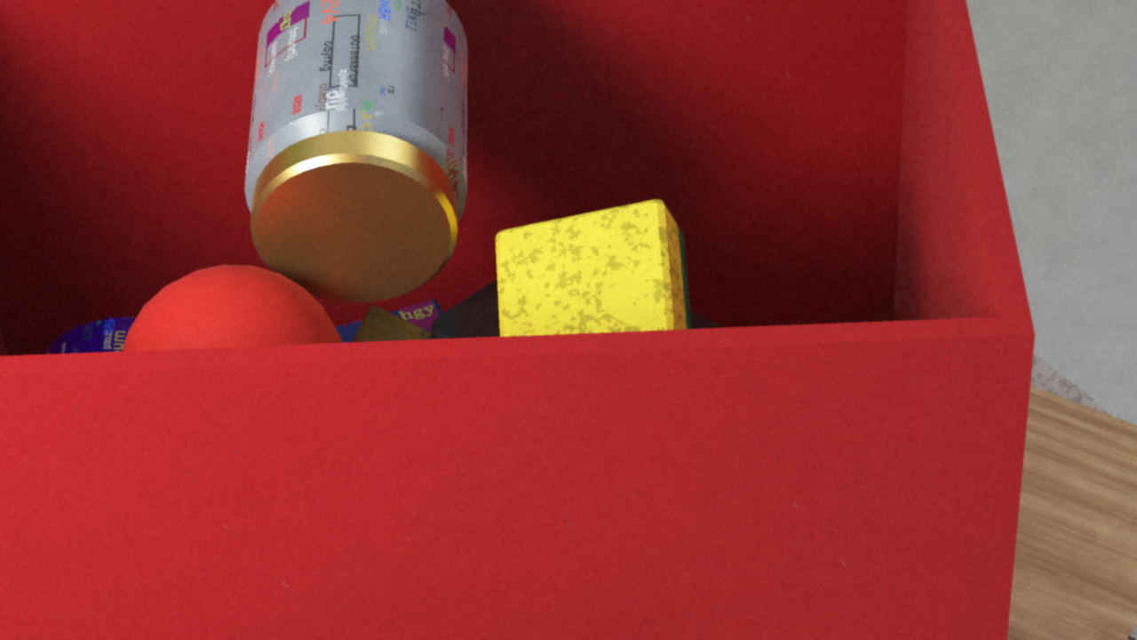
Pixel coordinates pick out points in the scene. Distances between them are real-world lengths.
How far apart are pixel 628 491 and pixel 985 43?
2119 mm

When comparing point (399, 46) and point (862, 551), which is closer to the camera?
point (862, 551)

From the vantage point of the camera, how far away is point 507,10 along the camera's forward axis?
0.97 m

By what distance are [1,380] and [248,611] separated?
116 mm

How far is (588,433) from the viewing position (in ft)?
2.52

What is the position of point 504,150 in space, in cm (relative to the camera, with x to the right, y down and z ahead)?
(-2.5, -6.5, 101.6)

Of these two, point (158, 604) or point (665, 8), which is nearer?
point (158, 604)

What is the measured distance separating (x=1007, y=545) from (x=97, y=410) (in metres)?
0.28

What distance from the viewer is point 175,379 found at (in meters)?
0.75

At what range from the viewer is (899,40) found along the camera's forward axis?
38.68 inches

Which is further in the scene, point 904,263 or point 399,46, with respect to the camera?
point 904,263

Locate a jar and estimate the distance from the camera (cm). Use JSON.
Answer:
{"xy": [358, 144], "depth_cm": 84.1}

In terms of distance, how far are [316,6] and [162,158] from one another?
154 millimetres

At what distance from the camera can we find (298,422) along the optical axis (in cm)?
76.3

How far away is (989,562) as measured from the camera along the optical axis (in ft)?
2.64

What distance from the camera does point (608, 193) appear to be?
40.55 inches

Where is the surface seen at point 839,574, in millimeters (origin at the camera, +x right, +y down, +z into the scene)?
(83, 78, 807)

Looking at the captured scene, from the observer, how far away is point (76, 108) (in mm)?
1002
